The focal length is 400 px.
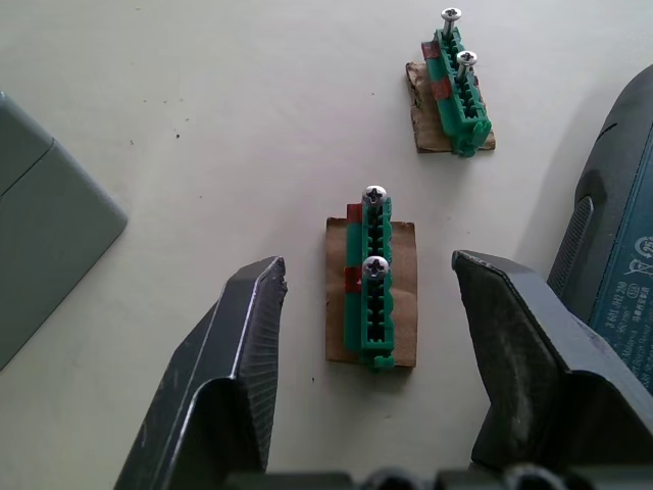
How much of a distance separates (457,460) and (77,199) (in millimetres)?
121

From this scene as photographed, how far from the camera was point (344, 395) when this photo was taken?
10.7cm

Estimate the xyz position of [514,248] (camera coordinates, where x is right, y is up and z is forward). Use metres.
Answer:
(0.059, -0.002, 0.122)

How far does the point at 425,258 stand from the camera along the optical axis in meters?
0.122

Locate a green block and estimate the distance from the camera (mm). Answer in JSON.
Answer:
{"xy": [372, 307], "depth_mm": 106}

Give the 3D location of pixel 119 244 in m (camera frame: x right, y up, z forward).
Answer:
(-0.065, -0.001, 0.126)

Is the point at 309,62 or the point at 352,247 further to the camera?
the point at 309,62

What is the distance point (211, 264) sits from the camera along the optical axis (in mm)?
122

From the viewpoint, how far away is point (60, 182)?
100 mm

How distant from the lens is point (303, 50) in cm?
15.6

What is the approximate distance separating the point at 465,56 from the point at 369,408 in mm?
113

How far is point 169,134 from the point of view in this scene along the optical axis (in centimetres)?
14.1

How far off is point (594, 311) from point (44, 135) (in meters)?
0.132

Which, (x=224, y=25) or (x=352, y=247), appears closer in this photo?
(x=352, y=247)

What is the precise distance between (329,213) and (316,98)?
0.048 m

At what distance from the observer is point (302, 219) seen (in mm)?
128

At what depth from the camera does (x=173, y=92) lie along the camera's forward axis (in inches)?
5.83

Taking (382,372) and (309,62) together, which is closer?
(382,372)
